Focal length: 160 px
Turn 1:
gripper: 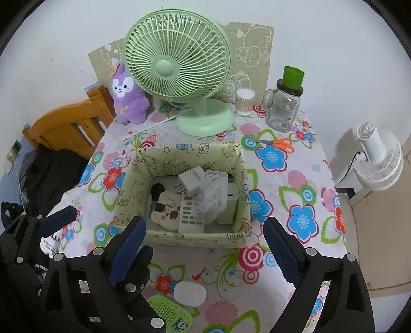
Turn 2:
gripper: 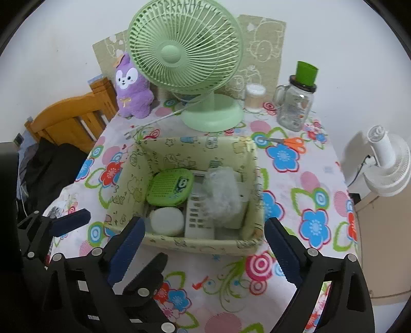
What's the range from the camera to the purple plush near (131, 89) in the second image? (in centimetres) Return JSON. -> {"estimate_cm": 37.3}
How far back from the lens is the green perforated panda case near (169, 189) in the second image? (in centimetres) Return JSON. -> {"estimate_cm": 25.5}
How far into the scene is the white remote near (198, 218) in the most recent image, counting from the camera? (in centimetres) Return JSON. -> {"estimate_cm": 23.2}
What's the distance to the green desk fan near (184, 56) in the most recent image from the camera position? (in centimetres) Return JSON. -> {"estimate_cm": 19.5}
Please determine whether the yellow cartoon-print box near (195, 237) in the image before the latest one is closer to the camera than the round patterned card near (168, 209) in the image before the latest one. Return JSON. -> {"estimate": true}
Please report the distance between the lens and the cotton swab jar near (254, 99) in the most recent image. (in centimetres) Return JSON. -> {"estimate_cm": 38.3}
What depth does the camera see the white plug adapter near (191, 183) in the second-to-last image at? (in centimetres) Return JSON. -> {"estimate_cm": 27.0}
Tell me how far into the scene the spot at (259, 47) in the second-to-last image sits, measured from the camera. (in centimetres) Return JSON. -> {"estimate_cm": 32.2}
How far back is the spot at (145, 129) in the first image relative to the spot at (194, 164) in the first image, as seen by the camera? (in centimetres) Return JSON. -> {"estimate_cm": 15.4}
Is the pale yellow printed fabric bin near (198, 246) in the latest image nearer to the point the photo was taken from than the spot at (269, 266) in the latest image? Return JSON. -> {"estimate": true}
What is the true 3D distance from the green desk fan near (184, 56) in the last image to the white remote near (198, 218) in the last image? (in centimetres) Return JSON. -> {"estimate_cm": 25.4}
